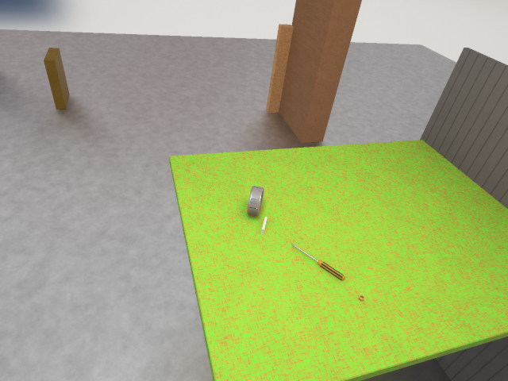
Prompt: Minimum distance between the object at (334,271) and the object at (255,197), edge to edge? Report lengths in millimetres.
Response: 123 mm

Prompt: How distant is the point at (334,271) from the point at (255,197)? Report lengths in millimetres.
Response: 281 mm

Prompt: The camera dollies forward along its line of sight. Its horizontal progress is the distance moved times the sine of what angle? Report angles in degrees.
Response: 52 degrees

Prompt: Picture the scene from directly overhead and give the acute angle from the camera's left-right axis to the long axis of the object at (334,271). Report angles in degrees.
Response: 40 degrees

